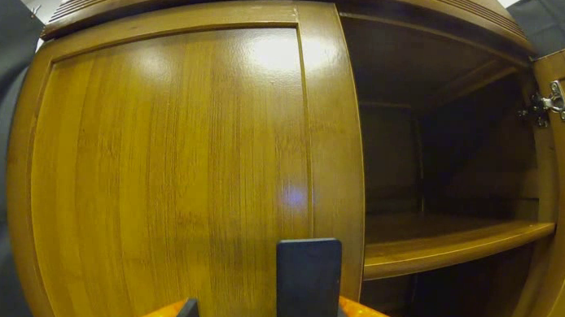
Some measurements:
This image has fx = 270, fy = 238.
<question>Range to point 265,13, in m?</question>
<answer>Maybe 0.169 m.</answer>
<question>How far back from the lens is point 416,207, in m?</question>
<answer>0.514 m, roughly.</answer>
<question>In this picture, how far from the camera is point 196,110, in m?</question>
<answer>Somewhere near 0.151 m.</answer>
